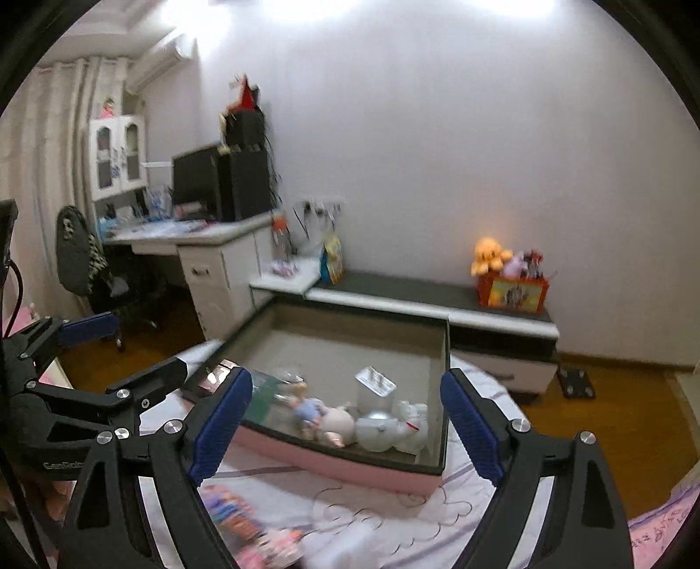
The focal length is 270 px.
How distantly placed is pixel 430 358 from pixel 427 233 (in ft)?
3.34

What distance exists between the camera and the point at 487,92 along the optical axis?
83.3 cm

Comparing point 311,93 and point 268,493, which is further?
point 311,93

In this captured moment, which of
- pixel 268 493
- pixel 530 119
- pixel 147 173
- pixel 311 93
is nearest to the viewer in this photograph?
pixel 268 493

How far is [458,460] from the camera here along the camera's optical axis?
0.22 metres

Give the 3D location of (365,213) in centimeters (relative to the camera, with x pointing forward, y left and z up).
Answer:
(130.9, -10.4, 43.6)

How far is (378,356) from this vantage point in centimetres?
37.4

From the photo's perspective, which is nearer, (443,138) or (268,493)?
(268,493)

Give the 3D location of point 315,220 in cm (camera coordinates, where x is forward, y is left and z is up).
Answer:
(140.5, 15.9, 42.6)

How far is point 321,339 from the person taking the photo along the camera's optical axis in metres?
0.41

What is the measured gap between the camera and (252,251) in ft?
4.11

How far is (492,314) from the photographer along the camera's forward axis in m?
1.04

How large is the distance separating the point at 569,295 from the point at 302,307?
1461 millimetres

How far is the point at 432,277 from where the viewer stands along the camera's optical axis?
4.405 ft

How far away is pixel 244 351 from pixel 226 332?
3.339 feet

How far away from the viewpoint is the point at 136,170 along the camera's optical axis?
158.2 centimetres

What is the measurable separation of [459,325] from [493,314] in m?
0.19
